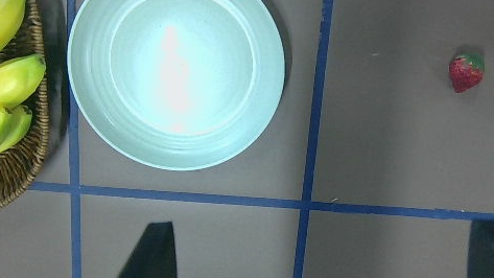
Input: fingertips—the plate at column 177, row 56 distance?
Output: 0.34 meters
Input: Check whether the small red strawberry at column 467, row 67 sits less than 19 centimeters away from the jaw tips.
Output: No
